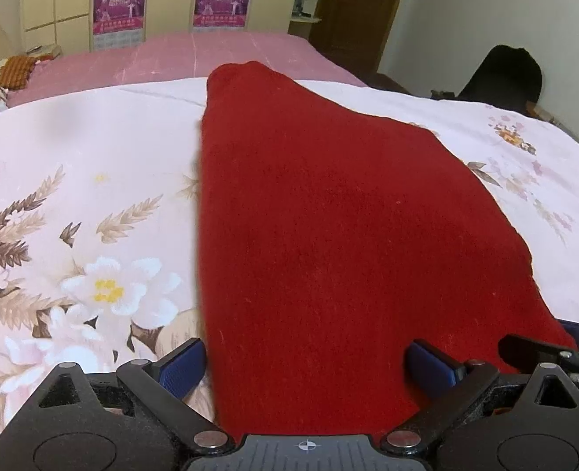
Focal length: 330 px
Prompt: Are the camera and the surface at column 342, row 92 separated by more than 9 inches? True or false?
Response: true

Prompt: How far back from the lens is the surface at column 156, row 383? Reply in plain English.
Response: The depth is 3.2 inches.

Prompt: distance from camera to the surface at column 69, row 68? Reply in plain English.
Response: I'd estimate 50.0 inches.

